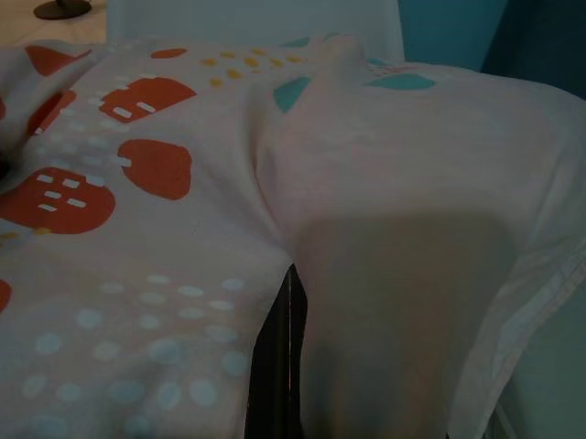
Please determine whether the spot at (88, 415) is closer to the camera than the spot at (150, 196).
Yes.
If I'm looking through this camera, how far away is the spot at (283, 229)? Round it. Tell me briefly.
11 centimeters or so.
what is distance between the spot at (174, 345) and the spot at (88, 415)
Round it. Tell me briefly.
The distance is about 2 centimeters.
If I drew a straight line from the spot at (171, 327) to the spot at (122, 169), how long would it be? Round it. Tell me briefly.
It's about 6 centimeters.
